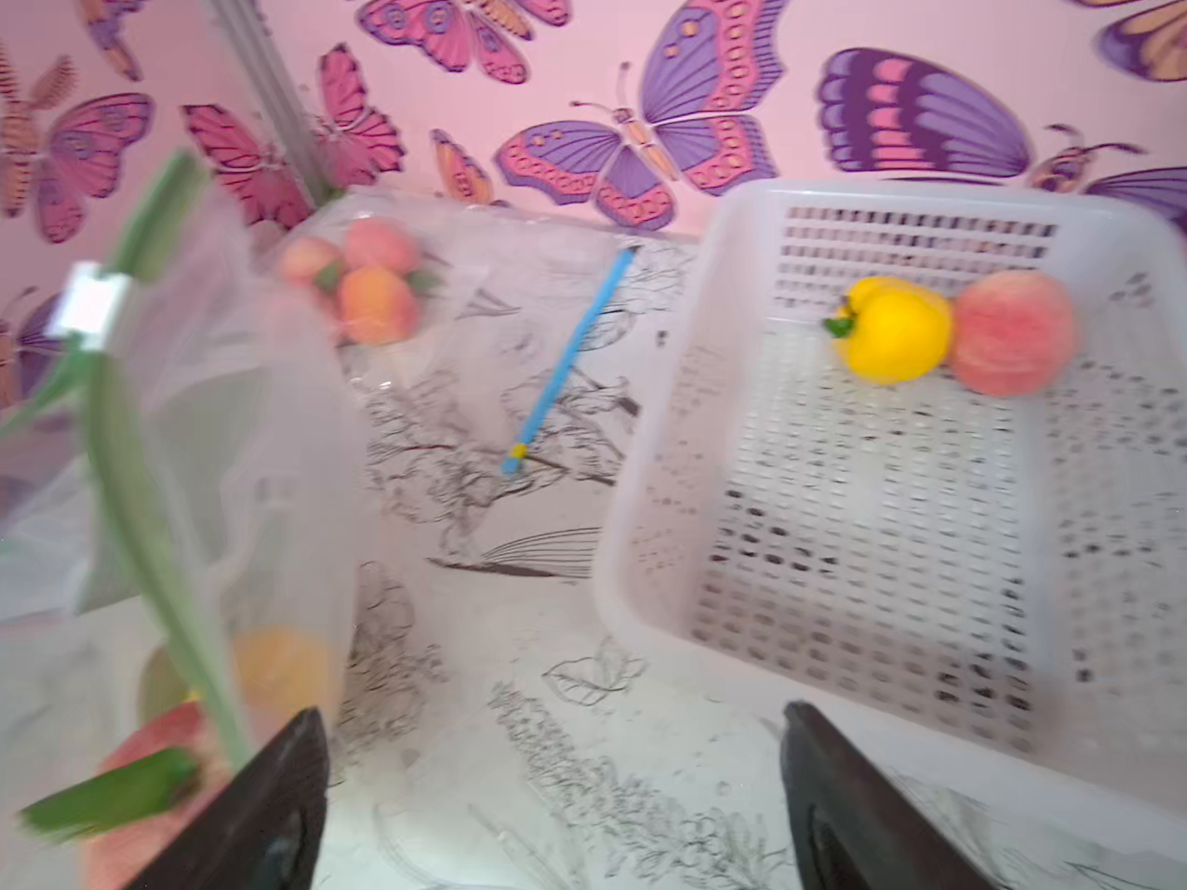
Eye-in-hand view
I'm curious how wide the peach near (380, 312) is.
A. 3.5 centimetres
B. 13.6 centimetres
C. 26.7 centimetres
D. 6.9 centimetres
D. 6.9 centimetres
